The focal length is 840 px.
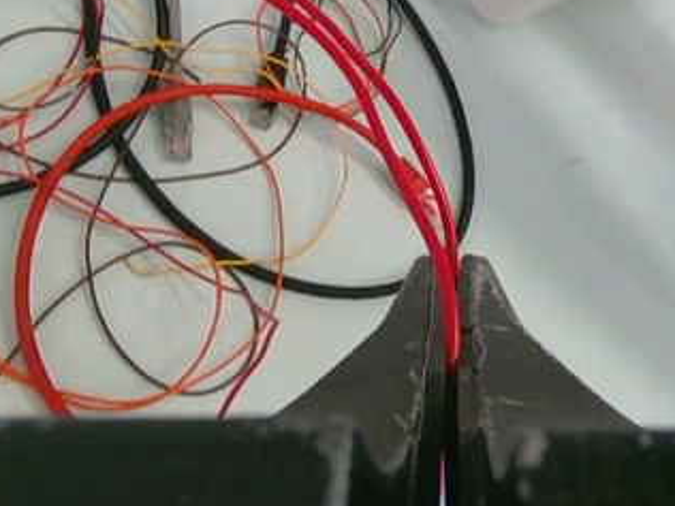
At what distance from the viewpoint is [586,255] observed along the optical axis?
48.0 centimetres

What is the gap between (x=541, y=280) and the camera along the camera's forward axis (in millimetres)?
462

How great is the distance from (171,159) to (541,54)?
10.22 inches

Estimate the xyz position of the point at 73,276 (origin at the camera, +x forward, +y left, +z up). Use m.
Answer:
(0.386, 0.113, -0.009)

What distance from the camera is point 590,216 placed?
493mm

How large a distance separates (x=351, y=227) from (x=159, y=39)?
0.138m

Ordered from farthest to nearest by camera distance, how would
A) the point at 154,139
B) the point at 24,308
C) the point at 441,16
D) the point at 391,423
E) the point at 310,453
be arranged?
the point at 441,16
the point at 154,139
the point at 24,308
the point at 391,423
the point at 310,453

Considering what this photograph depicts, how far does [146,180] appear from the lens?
0.407m

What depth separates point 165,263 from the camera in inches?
15.79

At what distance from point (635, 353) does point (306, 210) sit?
0.665ft

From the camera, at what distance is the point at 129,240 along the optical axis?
0.400 meters

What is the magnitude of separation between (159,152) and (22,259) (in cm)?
8.4

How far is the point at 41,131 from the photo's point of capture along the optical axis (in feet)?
1.329

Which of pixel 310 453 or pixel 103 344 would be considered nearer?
pixel 310 453

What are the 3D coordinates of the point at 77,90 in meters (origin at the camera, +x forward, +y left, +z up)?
(0.421, 0.125, 0.080)

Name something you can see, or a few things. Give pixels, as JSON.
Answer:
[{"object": "red strand", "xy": [323, 28]}]

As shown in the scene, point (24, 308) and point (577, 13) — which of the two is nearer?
point (24, 308)

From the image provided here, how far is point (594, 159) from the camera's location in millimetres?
515
